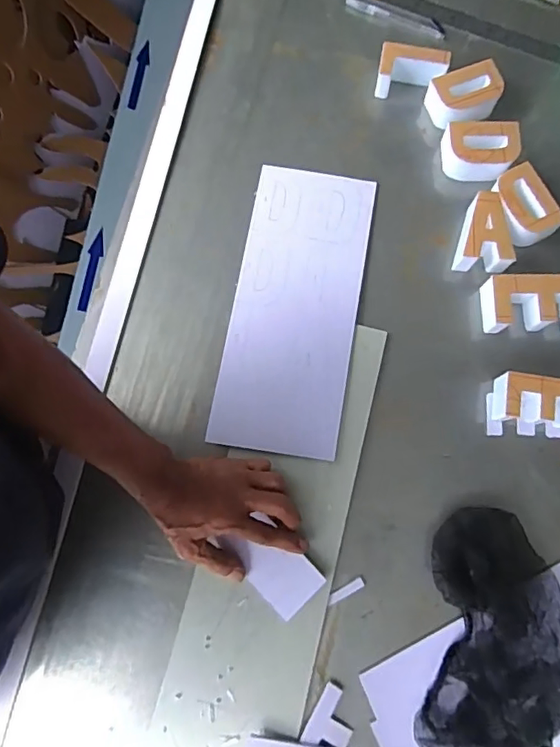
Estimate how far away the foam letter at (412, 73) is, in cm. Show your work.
Edges: (377, 68), (449, 68)
True span ≈ 8.9 cm
Span in pixels = 449 − 377 = 72 px
Focal length ≈ 540 px
Depth = focal length × true span / span in pixels = 540 × 8.9 / 72 = 66.8 cm
